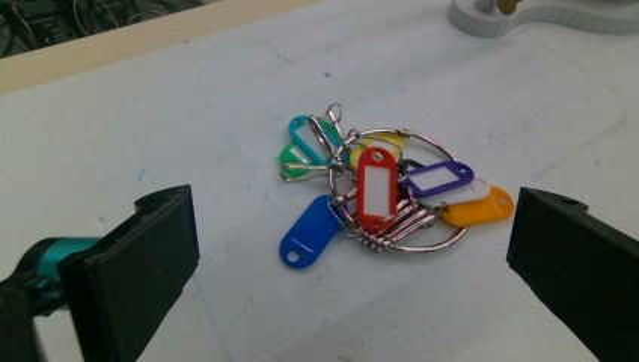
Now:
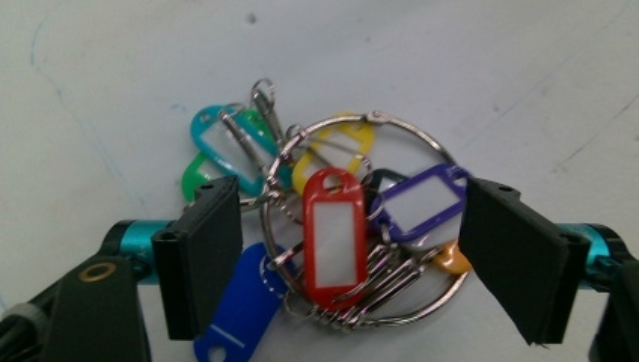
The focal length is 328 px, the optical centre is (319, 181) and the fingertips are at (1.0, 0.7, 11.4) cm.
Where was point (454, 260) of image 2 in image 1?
[457, 218]
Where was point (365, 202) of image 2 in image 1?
[396, 172]
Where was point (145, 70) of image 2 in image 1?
[260, 96]
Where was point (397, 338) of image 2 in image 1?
[415, 265]
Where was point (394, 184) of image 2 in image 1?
[415, 168]
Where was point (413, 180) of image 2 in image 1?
[429, 167]
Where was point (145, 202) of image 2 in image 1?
[255, 167]
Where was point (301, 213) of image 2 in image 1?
[356, 174]
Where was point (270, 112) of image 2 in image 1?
[338, 123]
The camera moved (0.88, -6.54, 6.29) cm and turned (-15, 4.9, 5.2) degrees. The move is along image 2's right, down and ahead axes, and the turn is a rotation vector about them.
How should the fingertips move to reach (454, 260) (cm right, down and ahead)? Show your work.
In image 1: (457, 218)
Lens distortion: small
With the camera's turn undone = (457, 218) rotated by (15, -4.9, -5.2) degrees = (425, 121)
Parallax in y = 121 − 260 = -139 px
Pixels from centre = 121 − 181 = -60 px
Depth = (focal length × move down − pixels from centre × move ahead) ÷ parallax = (328 × (-6.54) − (-60) × 6.29) ÷ (-139) = (-2145.12 − (-377.4)) ÷ (-139) = -1767.72 ÷ (-139) = 12.7 cm
Right of the camera = (x − centre x) × depth ÷ focal length = (454 − 319) × 12.7 ÷ 328 = 5.2 cm
Down from the camera = (y − centre y) × depth ÷ focal length = (260 − 181) × 12.7 ÷ 328 = 3.1 cm
Offset = (right, down, depth) − fingertips = (5.2, 3.1, 12.7) − (1.0, 0.7, 11.4) = (4.2, 2.4, 1.3) cm
If I closed now, would that point be between the fingertips? no
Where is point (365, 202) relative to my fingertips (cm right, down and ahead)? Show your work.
In image 1: (396, 172)
Lens distortion: small
With the camera's turn undone = (396, 172) rotated by (15, -4.9, -5.2) degrees = (364, 78)
Parallax in y = 78 − 202 = -124 px
Pixels from centre = 78 − 181 = -103 px
Depth = (focal length × move down − pixels from centre × move ahead) ÷ parallax = (328 × (-6.54) − (-103) × 6.29) ÷ (-124) = (-2145.12 − (-647.87)) ÷ (-124) = -1497.25 ÷ (-124) = 12.1 cm
Right of the camera = (x − centre x) × depth ÷ focal length = (365 − 319) × 12.1 ÷ 328 = 1.7 cm
Down from the camera = (y − centre y) × depth ÷ focal length = (202 − 181) × 12.1 ÷ 328 = 0.8 cm
Offset = (right, down, depth) − fingertips = (1.7, 0.8, 12.1) − (1.0, 0.7, 11.4) = (0.7, 0.1, 0.7) cm
If I closed now, would that point be between the fingertips? maybe
